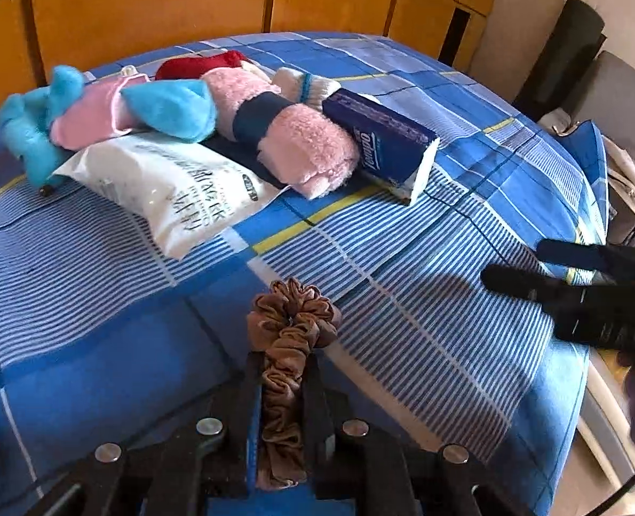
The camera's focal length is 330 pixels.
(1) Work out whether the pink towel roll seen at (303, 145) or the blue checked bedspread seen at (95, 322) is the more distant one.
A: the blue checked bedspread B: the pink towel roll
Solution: B
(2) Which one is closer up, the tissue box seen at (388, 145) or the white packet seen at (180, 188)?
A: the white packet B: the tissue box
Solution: A
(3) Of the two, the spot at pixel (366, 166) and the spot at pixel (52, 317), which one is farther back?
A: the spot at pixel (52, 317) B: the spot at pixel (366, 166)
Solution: B
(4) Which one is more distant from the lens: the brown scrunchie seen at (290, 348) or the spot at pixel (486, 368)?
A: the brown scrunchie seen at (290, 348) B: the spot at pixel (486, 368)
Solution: B
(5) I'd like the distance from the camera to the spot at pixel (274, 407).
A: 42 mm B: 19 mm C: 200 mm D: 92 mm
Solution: D
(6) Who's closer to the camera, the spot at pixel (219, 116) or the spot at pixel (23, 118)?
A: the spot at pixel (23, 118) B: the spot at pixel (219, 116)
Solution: A
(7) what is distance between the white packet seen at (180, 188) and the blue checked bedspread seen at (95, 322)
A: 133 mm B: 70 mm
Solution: B
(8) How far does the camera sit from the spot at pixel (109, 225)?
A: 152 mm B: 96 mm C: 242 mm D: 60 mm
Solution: A
